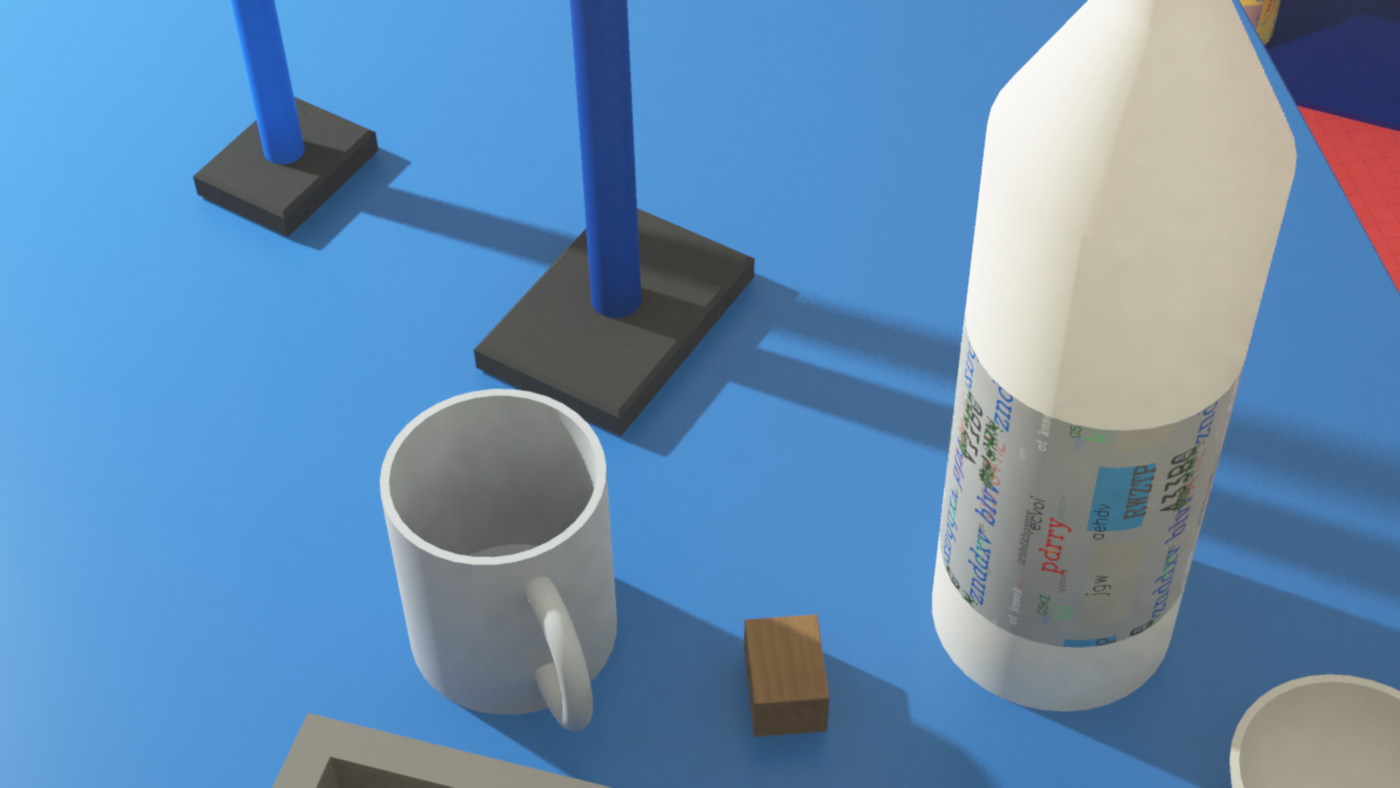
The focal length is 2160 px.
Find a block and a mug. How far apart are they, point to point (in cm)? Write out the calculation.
Block: pixel (786, 675), depth ≈ 75.3 cm
Mug: pixel (497, 506), depth ≈ 79.6 cm
Gap across the image ≈ 11.9 cm
Depth gap = 79.6 − 75.3 = 4.3 cm
Straight-line distance = √(gap across the image² + depth gap²) = √(11.9² + 4.3²) = 12.7 cm
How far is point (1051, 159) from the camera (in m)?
0.60
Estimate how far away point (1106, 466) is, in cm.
66.4
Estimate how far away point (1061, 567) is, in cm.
70.5
